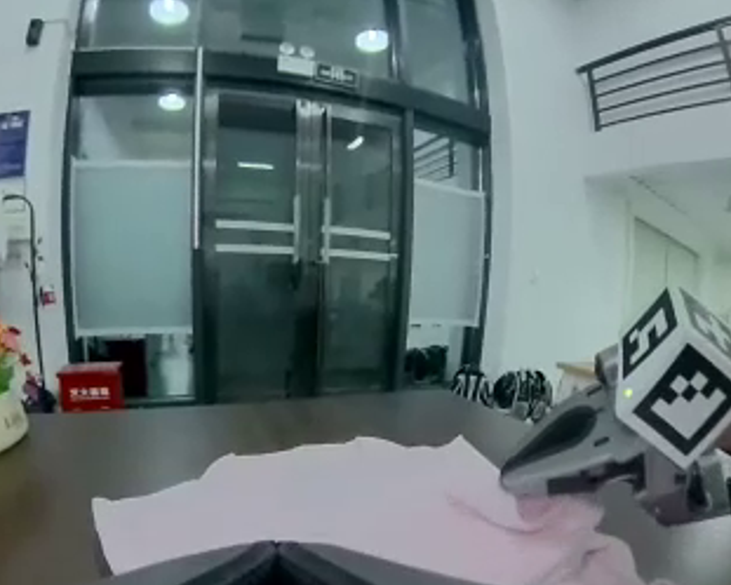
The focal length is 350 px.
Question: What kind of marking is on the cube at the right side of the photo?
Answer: It has black-and-white square patterns on its faces, like printed tracking markers.

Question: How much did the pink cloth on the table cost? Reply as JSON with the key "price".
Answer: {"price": "can't tell from the photo"}

Question: Tell me the depth offset from the spot at (x=389, y=104) to the spot at (x=591, y=344).
Answer: 0.94m

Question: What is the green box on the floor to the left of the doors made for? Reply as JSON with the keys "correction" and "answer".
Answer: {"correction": "The box on the floor to the left of the doors is red, not green.", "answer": "It has white writing on the front and looks like a box for fire-fighting equipment."}

Question: Depth-wise, which is further back, the spot at (x=586, y=478) or the spot at (x=579, y=294)?
Answer: the spot at (x=579, y=294)

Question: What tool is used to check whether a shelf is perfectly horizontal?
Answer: A spirit level

Question: What's the distance to the spot at (x=125, y=327) from the camera position?
Answer: 2.12m

Question: Work out how far the garment at (x=309, y=501) is from the camera's viewpoint.
Answer: 0.31m

